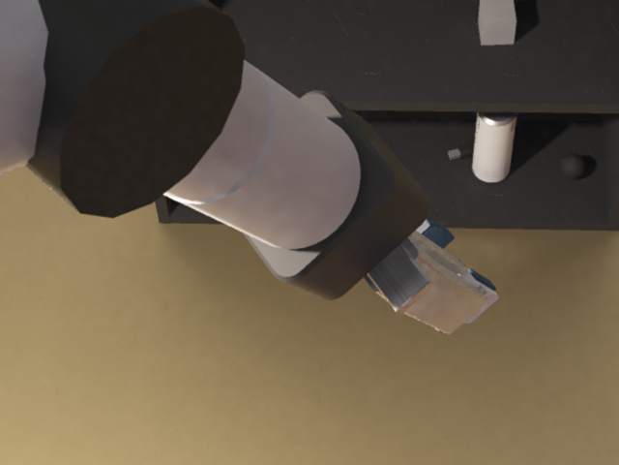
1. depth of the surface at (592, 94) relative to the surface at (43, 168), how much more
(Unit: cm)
Roughly 140.9 centimeters
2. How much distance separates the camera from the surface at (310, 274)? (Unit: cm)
Roughly 49.2 centimeters
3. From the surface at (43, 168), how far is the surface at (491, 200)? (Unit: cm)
Roughly 166.5 centimeters
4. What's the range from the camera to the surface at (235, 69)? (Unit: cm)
Roughly 37.4 centimeters
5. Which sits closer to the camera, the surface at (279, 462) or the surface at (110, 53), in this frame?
The surface at (110, 53)
